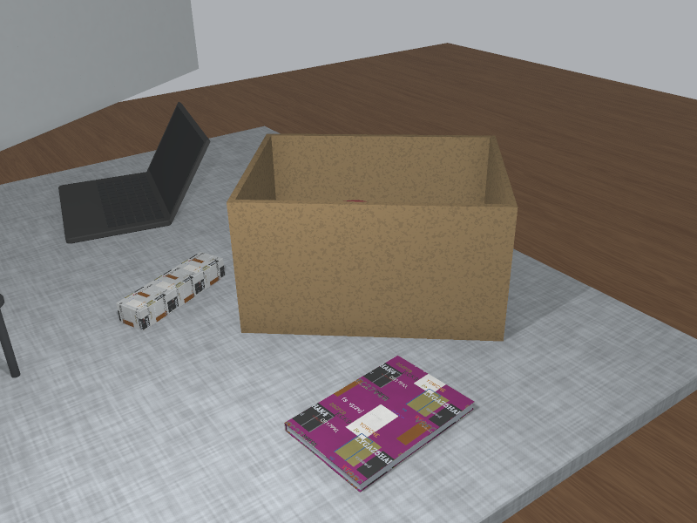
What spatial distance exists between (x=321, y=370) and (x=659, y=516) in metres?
1.261

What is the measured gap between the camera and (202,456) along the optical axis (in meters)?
0.842

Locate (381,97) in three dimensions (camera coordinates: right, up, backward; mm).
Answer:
(249, 1253, -5279)

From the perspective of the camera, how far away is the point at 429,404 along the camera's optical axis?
0.898 metres

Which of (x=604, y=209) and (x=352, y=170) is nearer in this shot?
(x=352, y=170)

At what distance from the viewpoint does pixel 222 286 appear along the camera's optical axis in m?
1.196

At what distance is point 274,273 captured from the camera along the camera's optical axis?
3.329ft

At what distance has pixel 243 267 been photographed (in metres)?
1.014

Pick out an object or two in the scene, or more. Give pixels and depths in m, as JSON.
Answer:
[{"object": "laptop", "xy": [137, 191], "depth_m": 1.542}, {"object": "book", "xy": [378, 421], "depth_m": 0.871}]

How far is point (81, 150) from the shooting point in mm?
4343

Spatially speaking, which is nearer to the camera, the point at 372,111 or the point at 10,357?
the point at 10,357

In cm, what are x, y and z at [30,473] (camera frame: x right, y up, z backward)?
(-37.7, -25.2, -82.2)

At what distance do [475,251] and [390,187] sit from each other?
318 mm

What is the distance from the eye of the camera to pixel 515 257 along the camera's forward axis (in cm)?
126.7

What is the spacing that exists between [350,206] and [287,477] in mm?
366

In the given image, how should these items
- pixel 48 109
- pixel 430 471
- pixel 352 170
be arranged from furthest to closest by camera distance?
pixel 48 109, pixel 352 170, pixel 430 471

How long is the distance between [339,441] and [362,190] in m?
0.541

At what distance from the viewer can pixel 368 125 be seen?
15.360 ft
